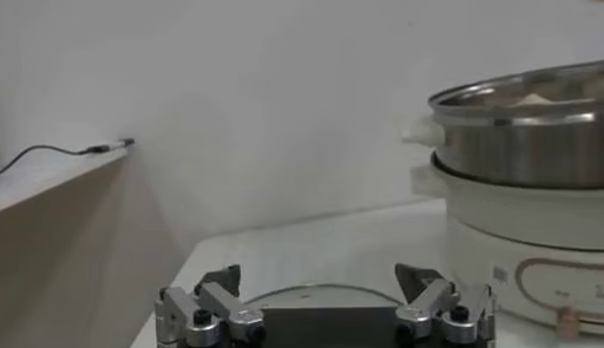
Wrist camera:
Query: Distance of the spot at pixel (x=76, y=142) relative to the spot at pixel (x=530, y=0)? Report lengths in m.
Result: Roughly 0.860 m in a straight line.
Query: How far from the camera would you say the spot at pixel (x=530, y=0) is? Report lengths in m.
Result: The depth is 0.653 m.
Query: What's the z-distance of the spot at pixel (x=343, y=199) from the camera? Report lengths in m.
Result: 0.754 m, roughly.
Query: What's the distance to the spot at pixel (x=138, y=300) from the camera position? Report lengths in m.
Result: 0.824 m, roughly.
Query: How far does the spot at pixel (x=138, y=300) sit from the spot at pixel (x=43, y=100)? Report lengths in m.
Result: Roughly 0.445 m in a straight line.
Query: I want to know how far the spot at pixel (x=43, y=100) is from the camera. Report lengths in m.
Result: I'd estimate 0.731 m.
Query: How far from the camera would you say the spot at pixel (x=562, y=57) is? Report lengths in m.
Result: I'd estimate 0.673 m.
Query: The spot at pixel (x=562, y=57) is how far from the spot at pixel (x=214, y=202)? Report lengths in m.
Result: About 0.682 m.
